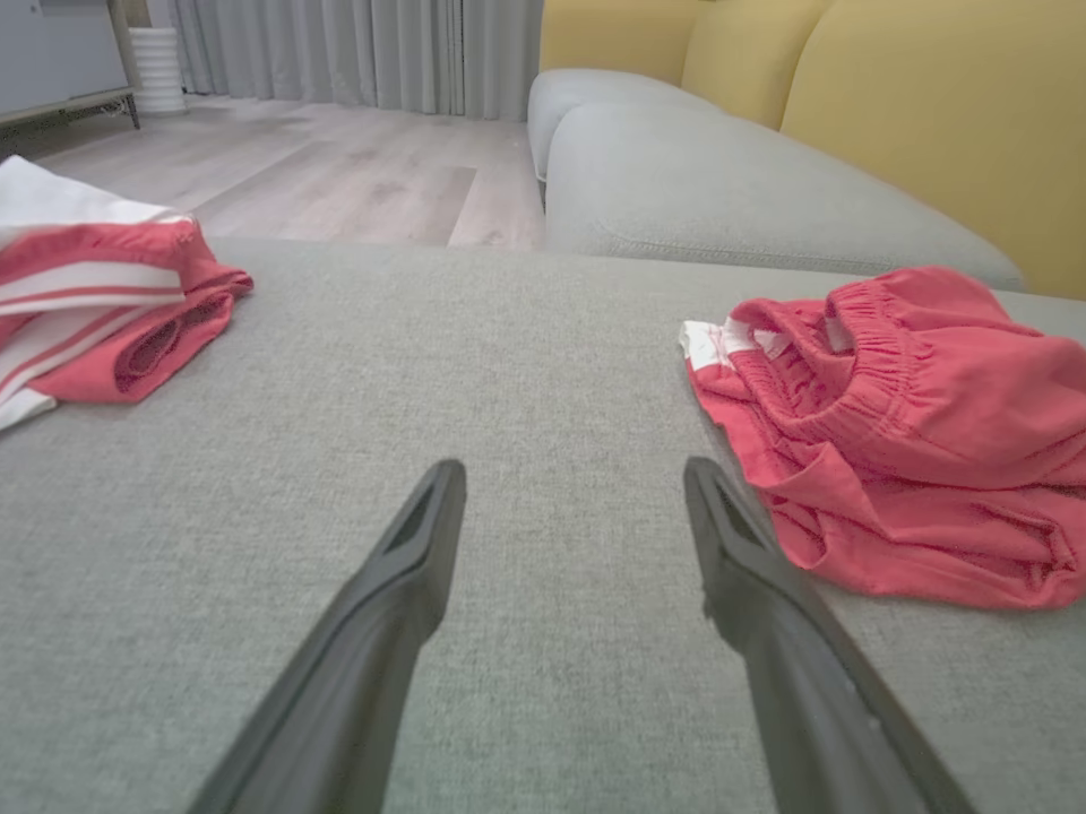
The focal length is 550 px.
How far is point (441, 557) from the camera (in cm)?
8.9
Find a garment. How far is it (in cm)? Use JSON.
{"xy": [965, 484], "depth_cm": 17.9}
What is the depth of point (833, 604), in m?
0.168
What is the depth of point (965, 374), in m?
0.173
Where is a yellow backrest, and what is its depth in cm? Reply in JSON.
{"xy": [1082, 120], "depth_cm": 63.7}
